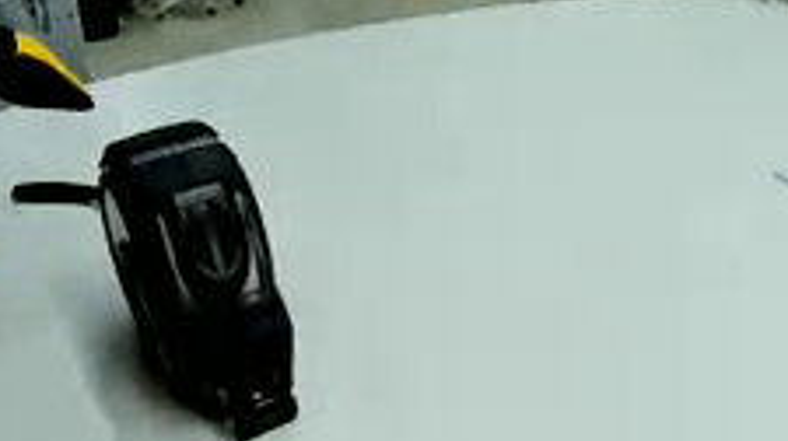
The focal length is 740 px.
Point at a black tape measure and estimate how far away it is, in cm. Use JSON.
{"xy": [173, 197], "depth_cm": 23.0}
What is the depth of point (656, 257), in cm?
33.4
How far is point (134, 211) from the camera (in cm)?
23.8
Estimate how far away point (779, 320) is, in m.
0.291
